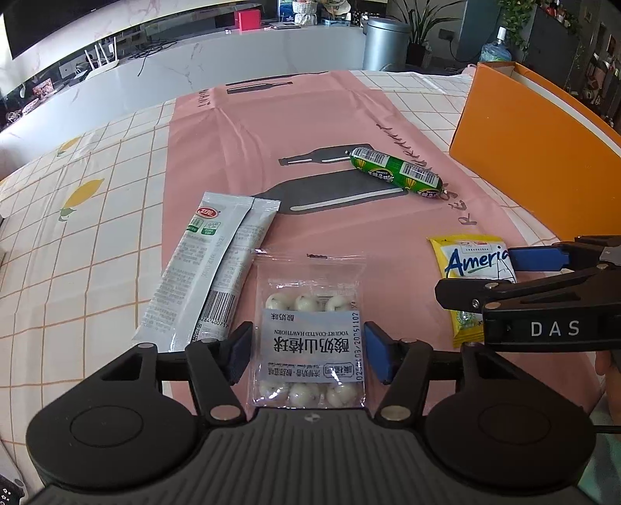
> The spot at (437,232) and the spot at (483,55): which is further from the camera?
spot at (483,55)
> Find the depth of the spot at (344,394). Use cm.
13.0
> Depth of the spot at (240,125) from the viewer (cm)?
29.7
